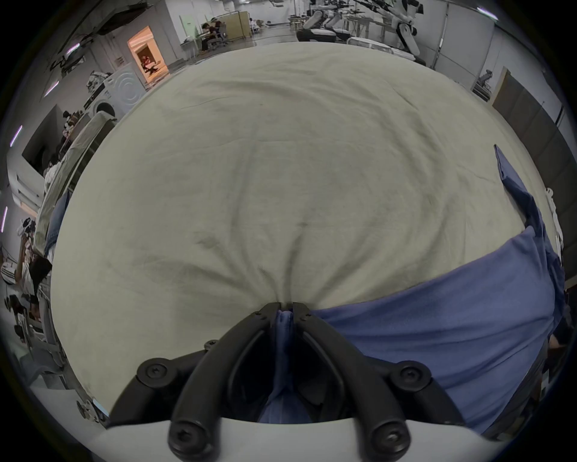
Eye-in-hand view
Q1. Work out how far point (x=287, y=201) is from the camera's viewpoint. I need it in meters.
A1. 0.117 m

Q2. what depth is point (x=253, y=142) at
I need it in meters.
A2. 0.143 m

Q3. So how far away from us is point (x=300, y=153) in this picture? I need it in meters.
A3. 0.132 m

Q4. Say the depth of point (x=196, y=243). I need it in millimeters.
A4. 115 mm

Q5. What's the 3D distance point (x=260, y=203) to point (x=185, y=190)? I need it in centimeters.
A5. 7.5 cm

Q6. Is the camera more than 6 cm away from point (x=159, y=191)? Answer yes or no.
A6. Yes

